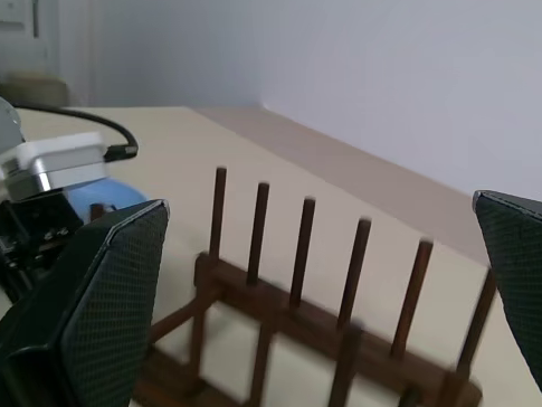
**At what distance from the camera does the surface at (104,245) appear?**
around 7.3 cm

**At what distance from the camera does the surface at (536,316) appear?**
around 7.7 cm

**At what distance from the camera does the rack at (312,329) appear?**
around 25.0 cm

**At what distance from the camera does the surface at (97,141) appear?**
around 25.1 cm

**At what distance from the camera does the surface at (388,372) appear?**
around 23.8 cm

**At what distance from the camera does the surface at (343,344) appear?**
around 21.9 cm

